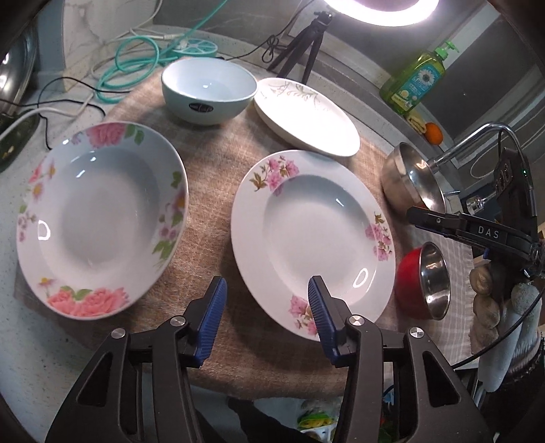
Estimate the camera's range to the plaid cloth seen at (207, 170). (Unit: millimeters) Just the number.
206
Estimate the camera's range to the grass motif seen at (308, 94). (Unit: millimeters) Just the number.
321
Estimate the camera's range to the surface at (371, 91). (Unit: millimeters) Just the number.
413
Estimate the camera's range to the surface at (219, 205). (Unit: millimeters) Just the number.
198
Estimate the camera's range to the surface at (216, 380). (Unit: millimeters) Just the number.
138
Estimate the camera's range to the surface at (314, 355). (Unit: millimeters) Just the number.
176
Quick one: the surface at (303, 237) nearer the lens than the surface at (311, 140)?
Yes.
